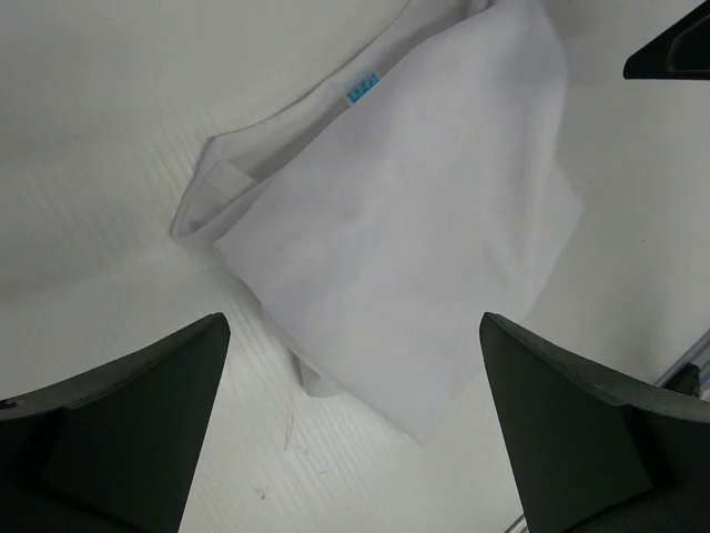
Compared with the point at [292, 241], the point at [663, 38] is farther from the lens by 4 cm.
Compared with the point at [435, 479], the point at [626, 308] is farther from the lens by 9 cm.
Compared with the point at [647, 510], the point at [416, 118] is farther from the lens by 16 cm.
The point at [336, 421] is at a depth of 28 cm.
